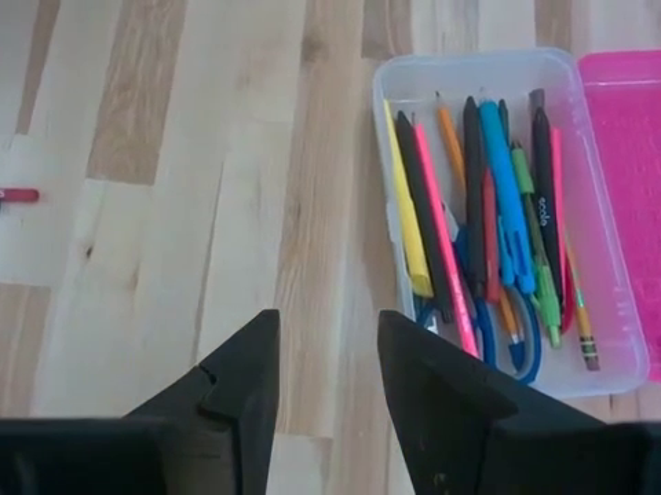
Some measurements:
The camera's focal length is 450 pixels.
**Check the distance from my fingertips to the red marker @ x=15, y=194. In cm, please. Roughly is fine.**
roughly 26 centimetres

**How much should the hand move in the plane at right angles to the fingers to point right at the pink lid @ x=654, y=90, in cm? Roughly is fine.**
26 centimetres to the right, then 5 centimetres up

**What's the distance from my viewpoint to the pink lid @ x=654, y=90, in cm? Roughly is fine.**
roughly 32 centimetres

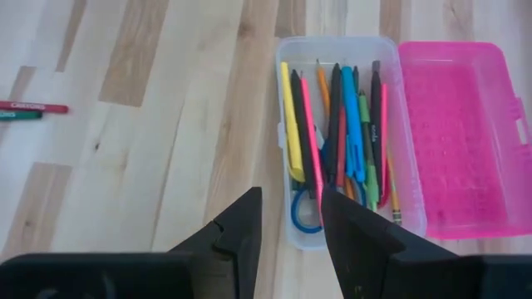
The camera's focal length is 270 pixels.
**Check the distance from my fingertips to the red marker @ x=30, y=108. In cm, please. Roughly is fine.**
roughly 31 centimetres

